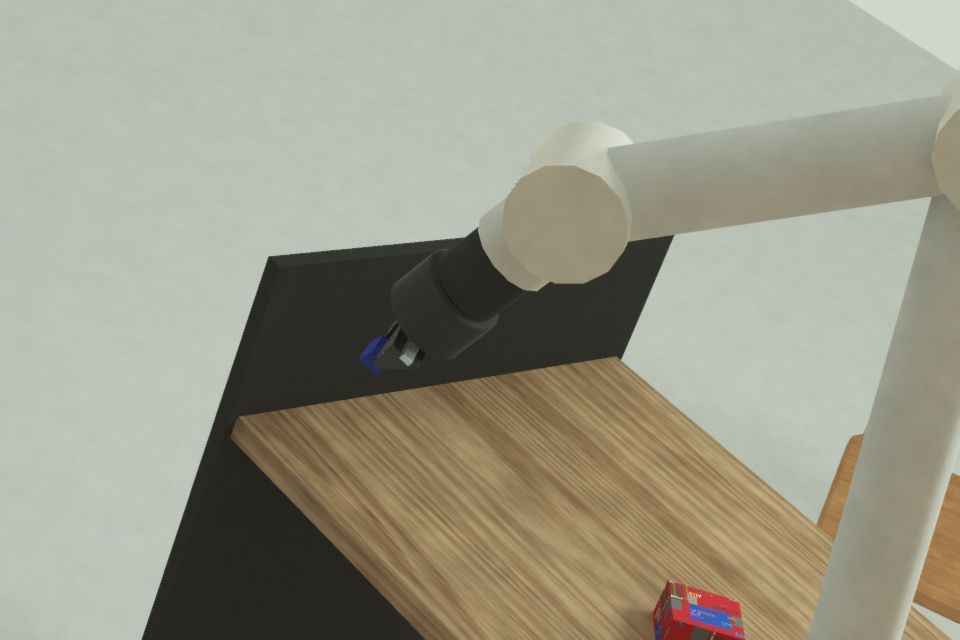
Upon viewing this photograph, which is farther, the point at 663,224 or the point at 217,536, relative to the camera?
the point at 217,536

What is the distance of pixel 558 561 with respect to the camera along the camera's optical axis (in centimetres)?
217.9

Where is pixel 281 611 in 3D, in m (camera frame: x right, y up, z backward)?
(-0.223, -0.327, -2.456)

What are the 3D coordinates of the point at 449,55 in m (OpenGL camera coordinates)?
(-0.081, 0.703, -5.815)

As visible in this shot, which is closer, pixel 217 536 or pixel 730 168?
pixel 730 168

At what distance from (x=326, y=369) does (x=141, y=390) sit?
5.568 feet

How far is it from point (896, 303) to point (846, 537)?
12.356ft

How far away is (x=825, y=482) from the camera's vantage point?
14.627 feet

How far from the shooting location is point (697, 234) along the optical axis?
5337mm

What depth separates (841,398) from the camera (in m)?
4.819

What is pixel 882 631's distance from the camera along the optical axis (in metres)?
1.709

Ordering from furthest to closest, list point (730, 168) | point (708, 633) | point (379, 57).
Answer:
point (379, 57) > point (708, 633) > point (730, 168)

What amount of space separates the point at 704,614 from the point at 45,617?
1461 mm

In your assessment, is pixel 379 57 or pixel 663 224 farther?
pixel 379 57

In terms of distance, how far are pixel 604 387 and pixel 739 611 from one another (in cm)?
46.2

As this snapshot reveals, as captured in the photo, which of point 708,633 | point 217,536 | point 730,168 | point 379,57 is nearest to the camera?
point 730,168

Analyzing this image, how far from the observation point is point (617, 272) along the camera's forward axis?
8.223ft

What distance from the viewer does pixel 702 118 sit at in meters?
6.045

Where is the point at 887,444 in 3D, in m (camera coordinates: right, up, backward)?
(0.306, -0.094, -1.645)

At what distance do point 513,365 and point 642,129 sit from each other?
3413mm

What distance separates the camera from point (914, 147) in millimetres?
1542

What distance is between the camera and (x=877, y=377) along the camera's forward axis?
4.975 m

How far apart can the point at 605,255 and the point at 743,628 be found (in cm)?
64.4
